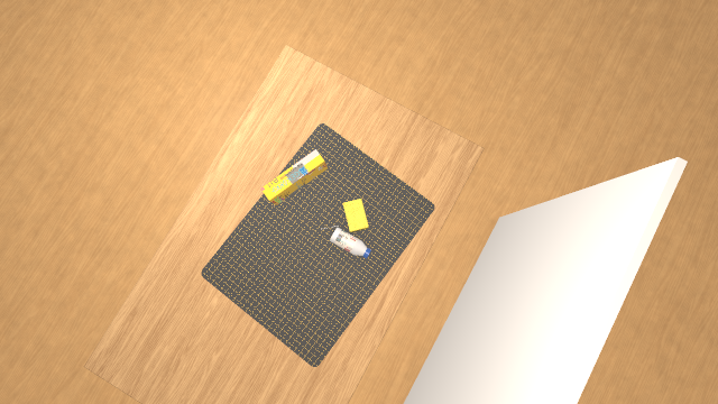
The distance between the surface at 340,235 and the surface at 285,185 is 210 mm.
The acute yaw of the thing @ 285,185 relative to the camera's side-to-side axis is 36°.
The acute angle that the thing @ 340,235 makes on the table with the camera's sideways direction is 30°.
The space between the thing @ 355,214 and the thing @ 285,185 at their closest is 120 mm.
